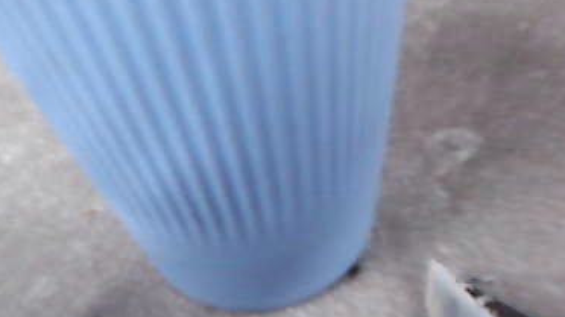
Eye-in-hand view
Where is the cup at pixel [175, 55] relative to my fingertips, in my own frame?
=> 3 mm left / 53 mm up / 28 mm back
